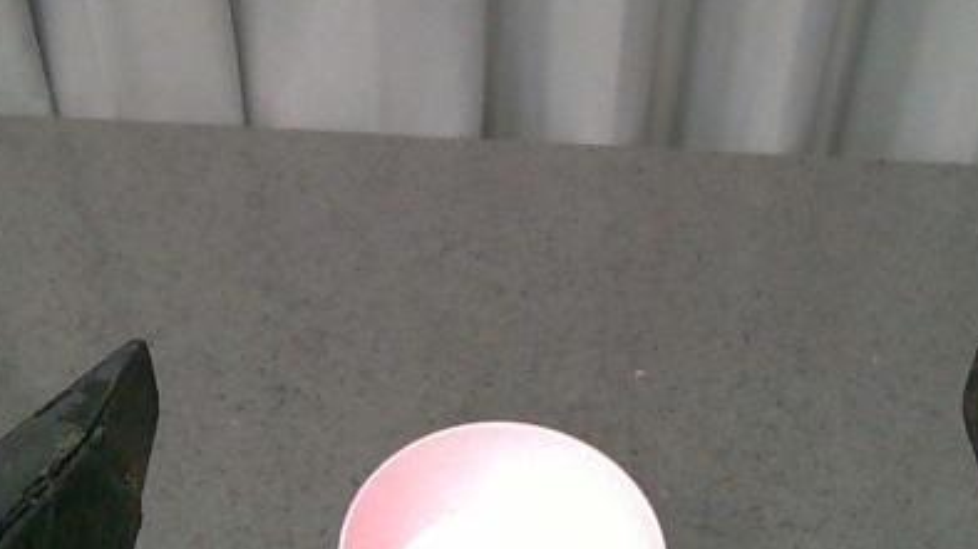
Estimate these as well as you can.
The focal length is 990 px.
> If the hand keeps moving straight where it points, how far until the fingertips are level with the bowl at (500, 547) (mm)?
The approach-axis offset between the TCP and the bowl at (500, 547) is 202 mm.
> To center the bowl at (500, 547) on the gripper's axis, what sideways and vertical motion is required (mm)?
The alignment correction needed for the bowl at (500, 547) in the gripper frame is 8 mm right and 290 mm down.
